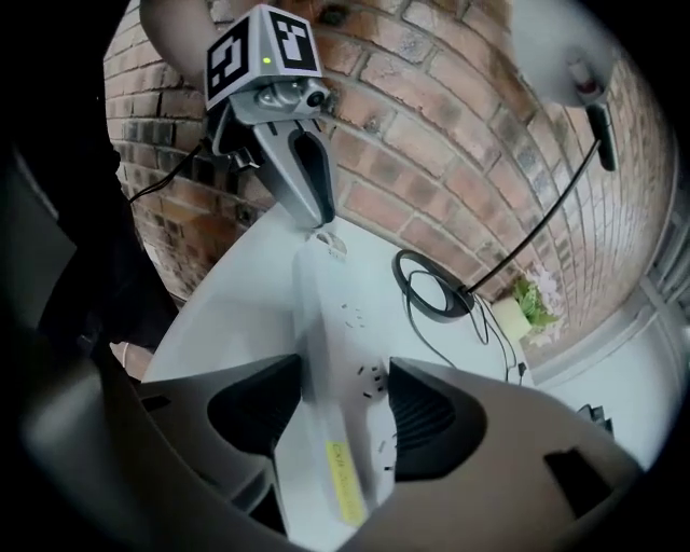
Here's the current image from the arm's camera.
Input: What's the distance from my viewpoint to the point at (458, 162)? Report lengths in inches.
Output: 7.5 in, roughly.
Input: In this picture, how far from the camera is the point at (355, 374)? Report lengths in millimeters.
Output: The depth is 80 mm.
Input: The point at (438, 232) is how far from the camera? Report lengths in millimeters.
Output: The camera is 283 mm from the point at (438, 232).
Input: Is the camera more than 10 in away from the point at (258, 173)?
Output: no
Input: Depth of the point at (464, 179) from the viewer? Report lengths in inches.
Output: About 8.2 in from the camera.
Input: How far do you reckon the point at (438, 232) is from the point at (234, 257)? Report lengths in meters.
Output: ~0.328 m
